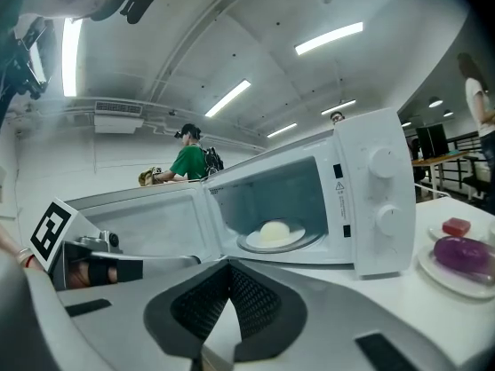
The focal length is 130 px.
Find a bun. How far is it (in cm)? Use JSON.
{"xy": [275, 231], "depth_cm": 31.3}
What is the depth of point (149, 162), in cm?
284.3
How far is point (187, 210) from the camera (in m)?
0.338
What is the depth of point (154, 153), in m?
2.951
